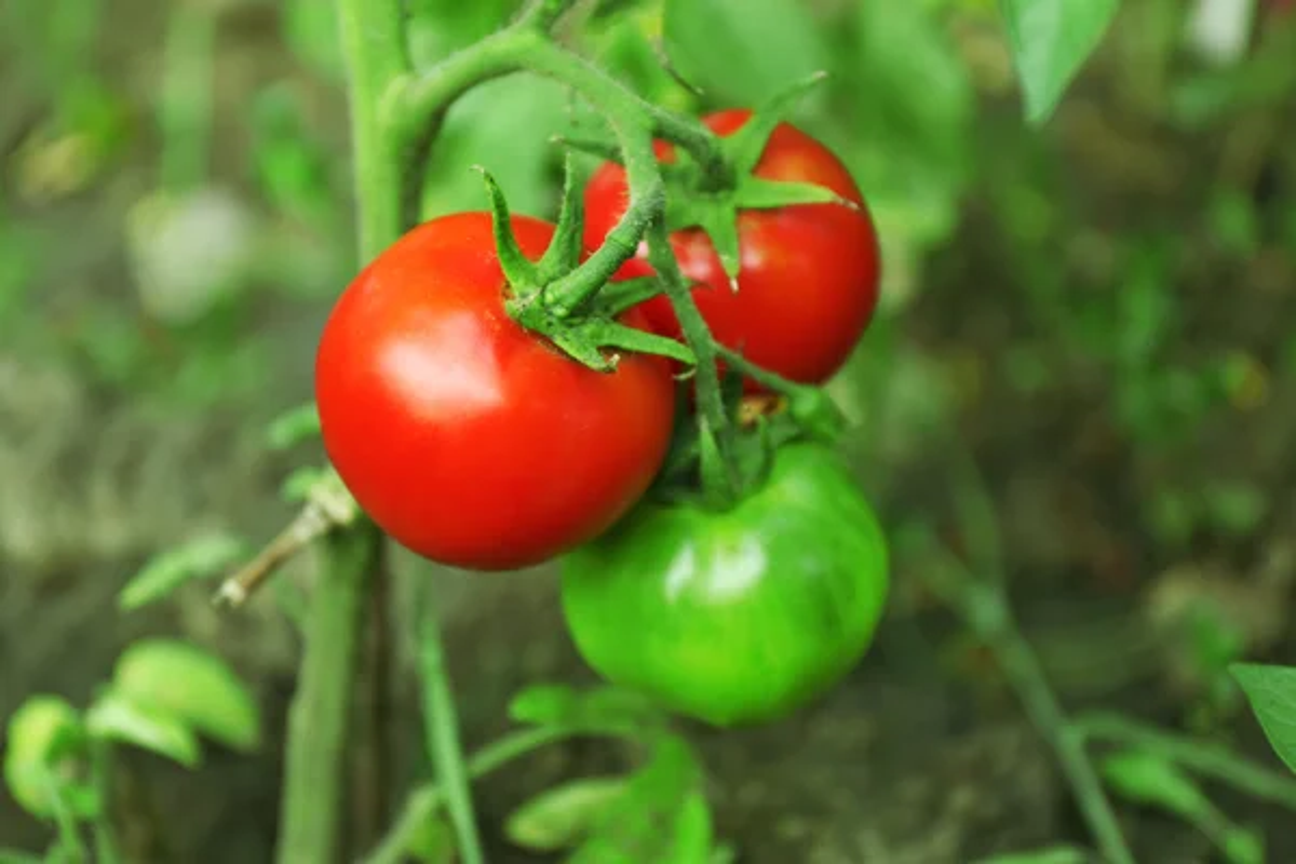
**how far is the ripe red tomato @ <480, 409> from the tomato cluster @ <605, 439> in real life
[a] 5.1 cm [b] 2.4 cm**
[b]

**Looking at this photo, what's the depth of the tomato calyx @ <556, 309>?
[a] 37.6 cm [b] 17.9 cm**
[a]

**How far is the tomato calyx @ <556, 309> to the green tomato @ <735, 595>?
[a] 4.0 cm [b] 7.7 cm**
[b]

**How far back from the lens is the tomato cluster?
[a] 38.8 cm [b] 57.1 cm [c] 18.0 cm [d] 26.5 cm**
[a]

**Guess how far the green tomato @ <735, 595> is from the lens.
[a] 83.5 cm [b] 328.6 cm [c] 42.1 cm [d] 165.7 cm**
[c]

